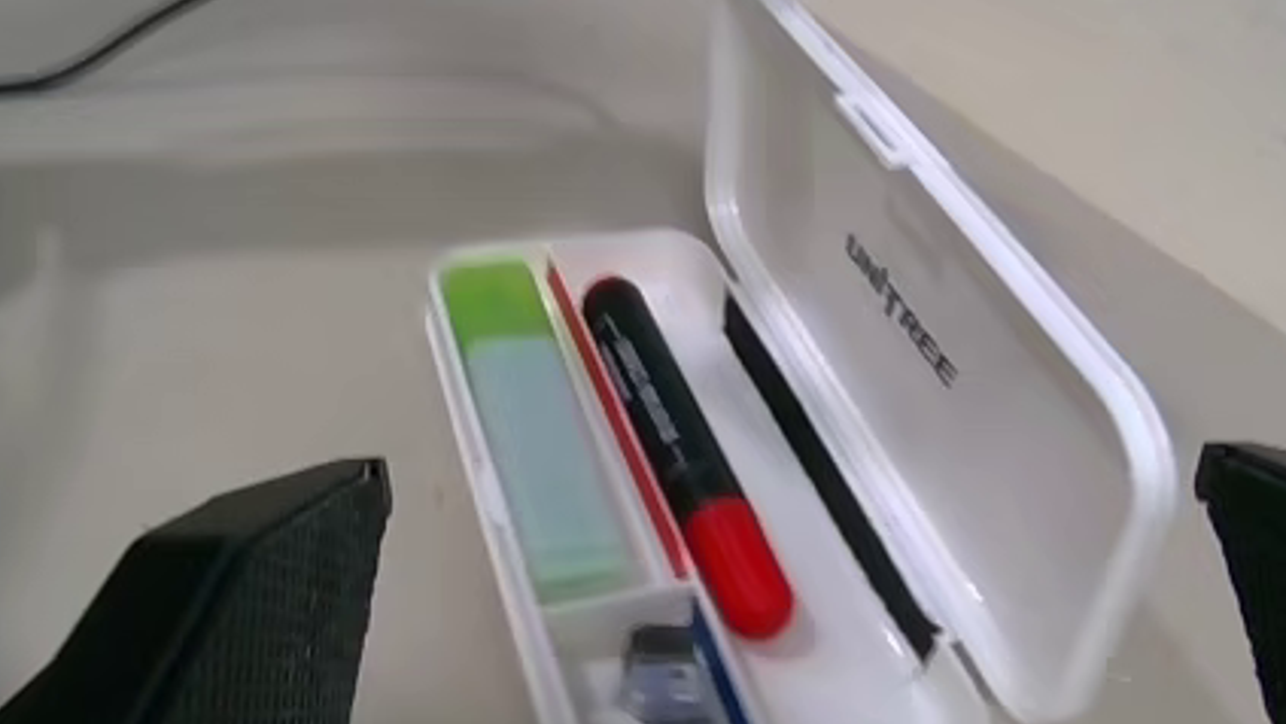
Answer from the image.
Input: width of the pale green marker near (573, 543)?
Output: about 2.5 cm
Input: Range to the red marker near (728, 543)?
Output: about 26.7 cm
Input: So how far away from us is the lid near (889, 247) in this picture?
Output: about 27.2 cm
